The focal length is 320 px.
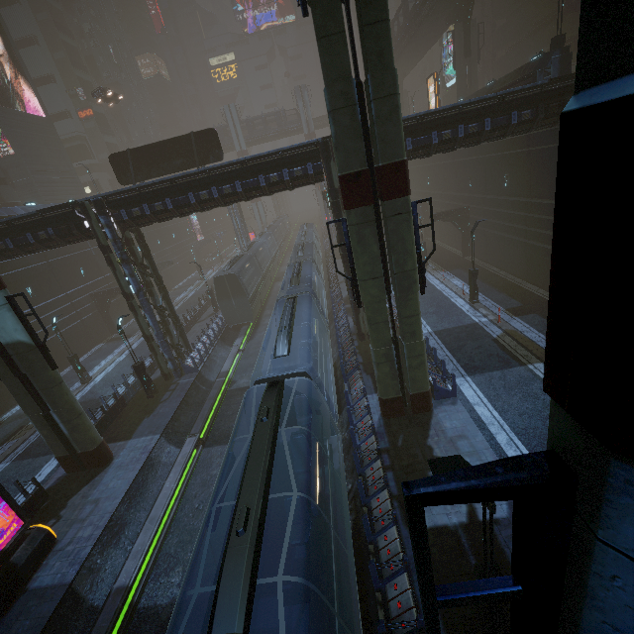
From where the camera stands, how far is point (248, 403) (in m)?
19.5

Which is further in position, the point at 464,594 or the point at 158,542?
the point at 158,542

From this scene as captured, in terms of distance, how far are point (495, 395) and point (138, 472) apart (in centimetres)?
1657

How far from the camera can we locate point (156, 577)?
1121 centimetres

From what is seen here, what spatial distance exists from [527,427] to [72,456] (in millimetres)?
19838

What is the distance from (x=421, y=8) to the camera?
108 ft

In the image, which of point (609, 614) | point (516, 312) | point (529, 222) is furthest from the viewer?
point (529, 222)

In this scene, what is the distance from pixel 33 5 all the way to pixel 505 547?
99958 millimetres

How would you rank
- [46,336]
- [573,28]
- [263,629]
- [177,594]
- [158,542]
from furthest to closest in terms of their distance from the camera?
1. [573,28]
2. [46,336]
3. [158,542]
4. [177,594]
5. [263,629]

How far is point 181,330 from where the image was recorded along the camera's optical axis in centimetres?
2353

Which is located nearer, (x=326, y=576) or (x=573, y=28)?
(x=326, y=576)

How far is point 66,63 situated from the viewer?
6234 centimetres

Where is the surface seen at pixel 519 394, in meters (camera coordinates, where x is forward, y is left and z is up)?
(13.73, -8.77, -3.37)

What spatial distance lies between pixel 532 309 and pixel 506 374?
7437 mm

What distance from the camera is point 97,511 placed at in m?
13.0

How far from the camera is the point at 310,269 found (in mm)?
25625

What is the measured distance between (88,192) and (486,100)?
79.0 m

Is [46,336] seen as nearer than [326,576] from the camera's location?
No

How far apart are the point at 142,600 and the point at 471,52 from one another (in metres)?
47.4

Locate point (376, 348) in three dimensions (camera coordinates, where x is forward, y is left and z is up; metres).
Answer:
(12.70, -2.40, -1.25)

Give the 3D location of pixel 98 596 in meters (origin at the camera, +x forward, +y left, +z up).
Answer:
(10.75, 7.41, -9.49)

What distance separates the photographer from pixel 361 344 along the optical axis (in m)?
20.8

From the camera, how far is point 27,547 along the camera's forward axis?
11211 mm
